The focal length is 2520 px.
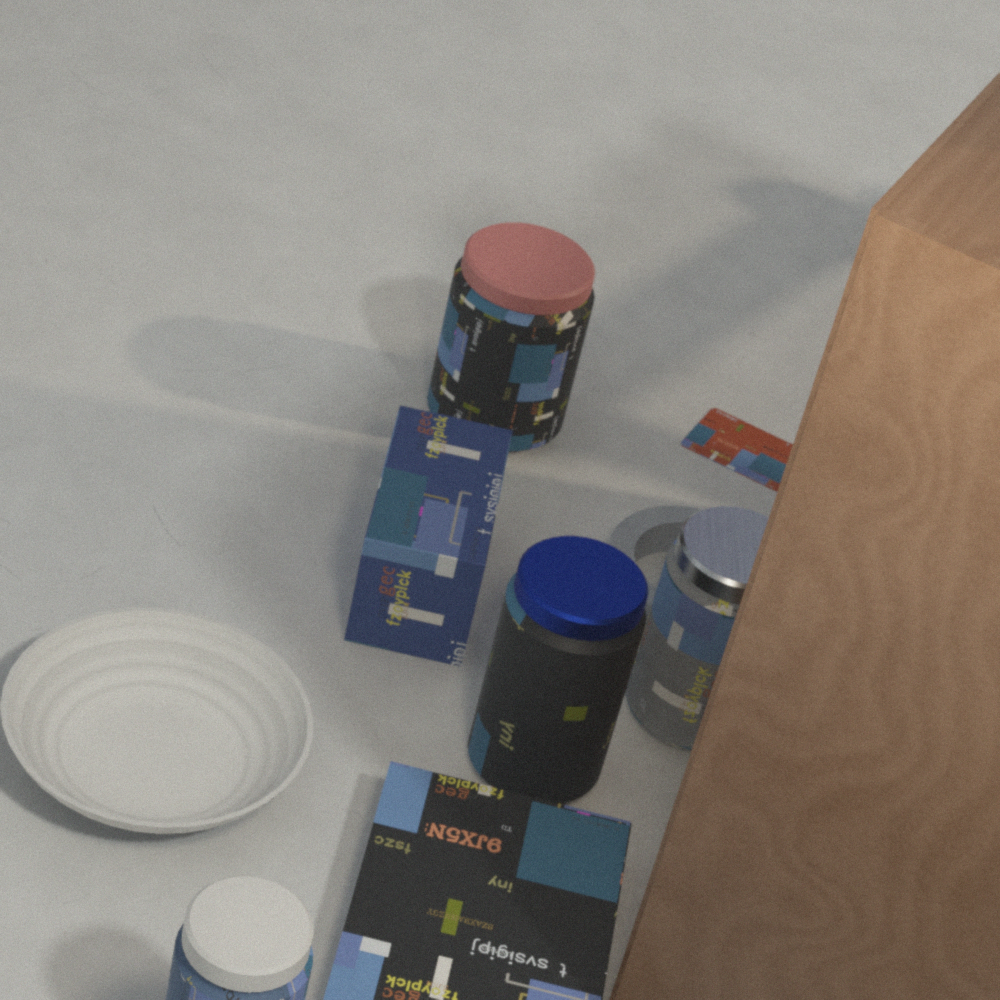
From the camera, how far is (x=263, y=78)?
1900 millimetres

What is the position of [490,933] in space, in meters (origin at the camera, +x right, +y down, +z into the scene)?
(-0.005, 0.214, 1.243)

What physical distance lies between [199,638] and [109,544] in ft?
0.379

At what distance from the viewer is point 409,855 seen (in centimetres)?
127.3

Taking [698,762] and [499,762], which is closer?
[698,762]

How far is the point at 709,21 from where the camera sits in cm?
211.0

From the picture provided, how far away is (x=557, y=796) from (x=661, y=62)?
86.2cm

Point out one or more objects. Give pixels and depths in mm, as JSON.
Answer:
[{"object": "box", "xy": [428, 536], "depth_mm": 1397}, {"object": "card", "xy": [740, 447], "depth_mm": 1649}]

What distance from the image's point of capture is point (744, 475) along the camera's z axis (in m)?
1.626

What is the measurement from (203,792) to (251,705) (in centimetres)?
6.4

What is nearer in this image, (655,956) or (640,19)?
(655,956)

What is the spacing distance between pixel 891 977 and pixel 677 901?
0.104m

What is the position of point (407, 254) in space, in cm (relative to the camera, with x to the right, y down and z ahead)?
(-6.4, -17.0, 175.2)

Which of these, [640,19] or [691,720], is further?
[640,19]

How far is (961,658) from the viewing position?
1.006 meters

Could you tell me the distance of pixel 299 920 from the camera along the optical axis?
43.21 inches

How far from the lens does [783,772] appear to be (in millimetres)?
1081

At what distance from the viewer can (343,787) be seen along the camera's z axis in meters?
1.345
